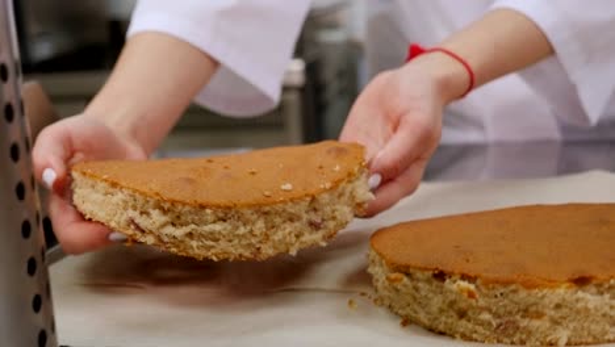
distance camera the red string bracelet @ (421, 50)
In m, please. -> ~1.005 m.
